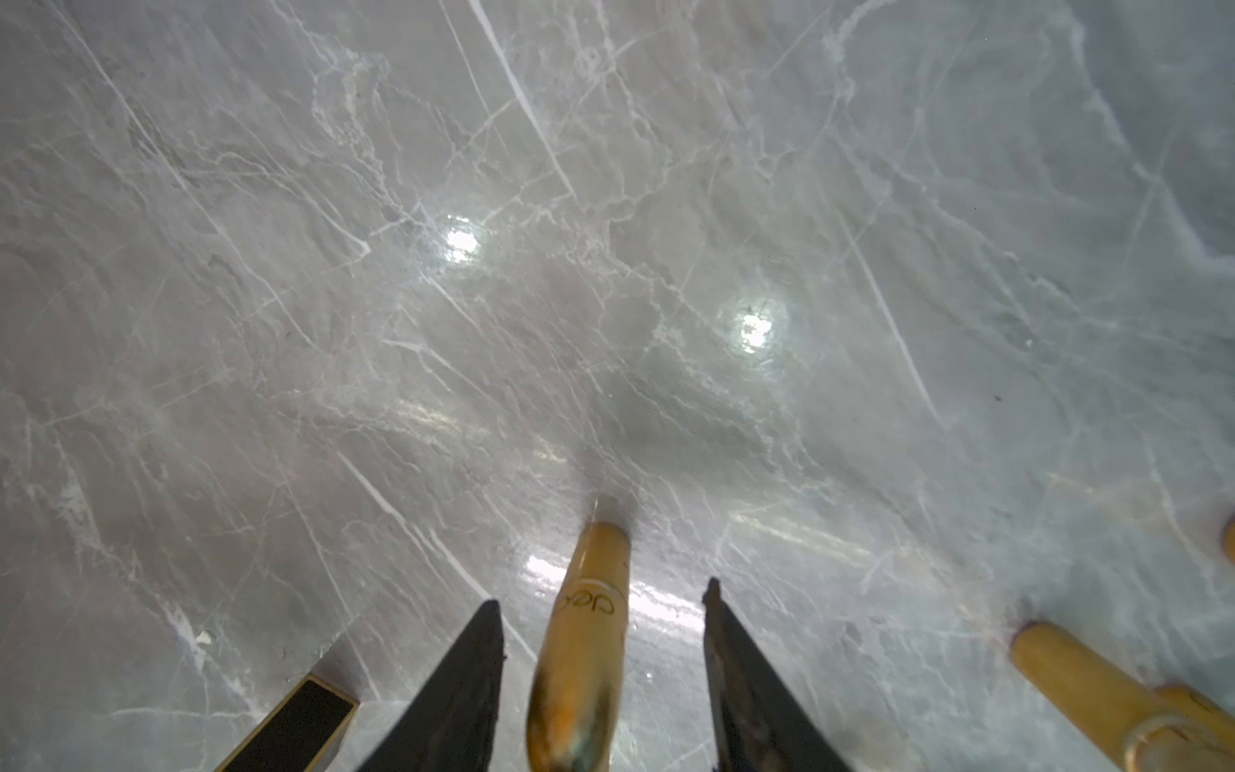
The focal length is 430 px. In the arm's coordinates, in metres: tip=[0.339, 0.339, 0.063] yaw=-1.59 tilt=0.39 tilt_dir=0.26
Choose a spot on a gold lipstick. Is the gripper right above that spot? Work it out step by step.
Gold lipstick: pixel (588, 635)
Where the gripper would land: (607, 624)
Error right in the image ≈ -0.004 m
Error up in the image ≈ -0.001 m
Image right, in the arm's axes = (cos(yaw), sin(yaw)) = (cos(-1.59), sin(-1.59)) = (-0.019, -1.000)
Image up, in the arm's axes = (-sin(yaw), cos(yaw)) = (1.000, -0.019)
Move = error right · image right + error up · image up = -0.004 · (-0.019, -1.000) + (-0.001) · (1.000, -0.019) = (-0.001, 0.004) m
Target = tip + move = (0.339, 0.339) + (-0.001, 0.004) = (0.338, 0.343) m
Distance to move = √((-0.001)² + 0.004²) = 0.004 m
Lined up (within 0.02 m)? 0.004 < 0.02, so yes
